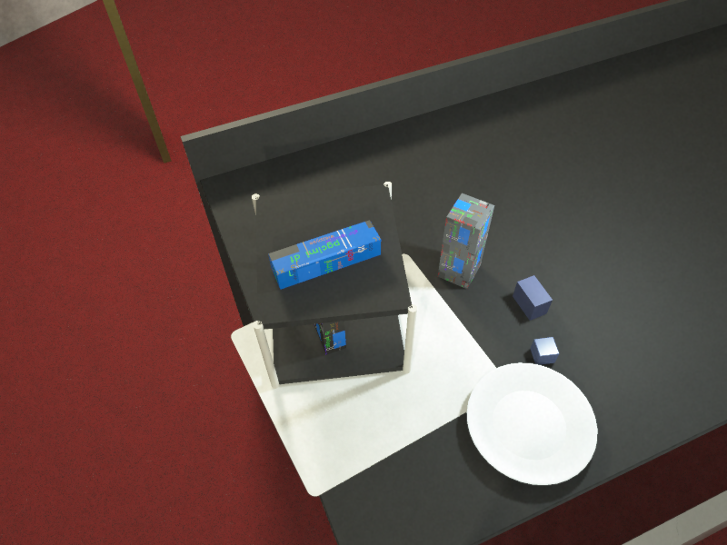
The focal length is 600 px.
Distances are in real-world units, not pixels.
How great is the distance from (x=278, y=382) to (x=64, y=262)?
1.642m

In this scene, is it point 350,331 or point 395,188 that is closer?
point 350,331

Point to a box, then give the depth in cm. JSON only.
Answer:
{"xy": [464, 240], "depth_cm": 113.8}

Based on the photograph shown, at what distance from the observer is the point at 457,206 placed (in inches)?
44.50

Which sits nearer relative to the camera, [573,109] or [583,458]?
[583,458]

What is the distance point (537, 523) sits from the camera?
177.2cm

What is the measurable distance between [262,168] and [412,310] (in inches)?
26.61

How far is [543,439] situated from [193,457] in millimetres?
1240

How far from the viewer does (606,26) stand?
1615mm

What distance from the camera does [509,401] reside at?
43.00 inches

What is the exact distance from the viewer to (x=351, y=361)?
3.712ft

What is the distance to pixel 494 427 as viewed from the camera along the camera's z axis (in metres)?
1.063

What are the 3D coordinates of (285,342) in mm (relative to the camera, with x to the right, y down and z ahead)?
(-149, 135, 1157)

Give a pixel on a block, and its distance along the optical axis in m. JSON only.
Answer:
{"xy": [532, 297], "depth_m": 1.172}

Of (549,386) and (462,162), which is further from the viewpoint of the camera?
(462,162)

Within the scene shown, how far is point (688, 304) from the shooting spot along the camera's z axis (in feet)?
3.994

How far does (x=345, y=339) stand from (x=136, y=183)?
5.995 ft

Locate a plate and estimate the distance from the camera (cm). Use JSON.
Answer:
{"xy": [532, 423], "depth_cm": 106.6}

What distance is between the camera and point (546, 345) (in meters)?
1.124

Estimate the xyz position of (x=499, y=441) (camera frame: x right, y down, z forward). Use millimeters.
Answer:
(235, 294, 1047)
